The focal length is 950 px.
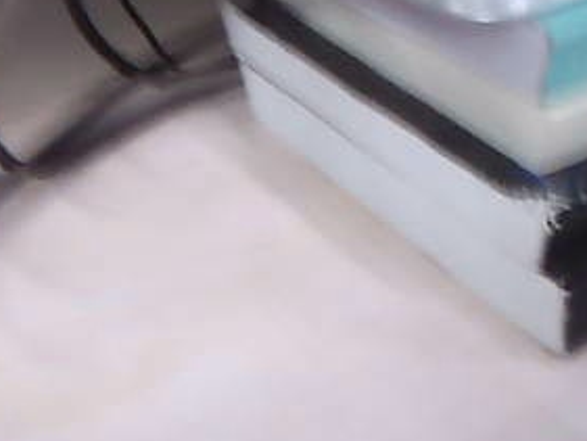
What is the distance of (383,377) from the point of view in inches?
12.07

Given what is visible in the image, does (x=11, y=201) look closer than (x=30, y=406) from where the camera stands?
No

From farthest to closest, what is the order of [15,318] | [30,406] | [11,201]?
[11,201] → [15,318] → [30,406]

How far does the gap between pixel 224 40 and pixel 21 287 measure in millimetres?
170

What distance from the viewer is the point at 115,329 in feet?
1.099

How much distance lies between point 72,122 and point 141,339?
0.469 ft

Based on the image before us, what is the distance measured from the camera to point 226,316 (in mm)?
337

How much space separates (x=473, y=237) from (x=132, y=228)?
0.452 feet

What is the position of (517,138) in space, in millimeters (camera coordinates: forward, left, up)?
(316, -75, 27)

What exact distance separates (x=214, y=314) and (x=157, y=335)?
0.069ft

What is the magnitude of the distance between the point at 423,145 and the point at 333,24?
7.7 centimetres

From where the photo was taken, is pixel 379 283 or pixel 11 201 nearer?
pixel 379 283

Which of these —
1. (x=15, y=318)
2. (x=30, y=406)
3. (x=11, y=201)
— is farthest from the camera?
(x=11, y=201)

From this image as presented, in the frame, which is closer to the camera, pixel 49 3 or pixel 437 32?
pixel 437 32

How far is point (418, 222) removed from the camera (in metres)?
0.353

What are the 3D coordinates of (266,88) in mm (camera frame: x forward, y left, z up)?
(424, 11, 57)

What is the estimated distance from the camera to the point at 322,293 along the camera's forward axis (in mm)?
344

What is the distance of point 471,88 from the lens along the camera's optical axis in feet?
1.067

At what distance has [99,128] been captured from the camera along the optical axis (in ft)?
1.444

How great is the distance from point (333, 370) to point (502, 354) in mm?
57

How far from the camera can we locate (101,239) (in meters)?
0.378

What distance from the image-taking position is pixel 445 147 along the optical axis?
329mm

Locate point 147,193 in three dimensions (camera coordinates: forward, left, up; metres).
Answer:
(0.403, 0.060, 0.011)
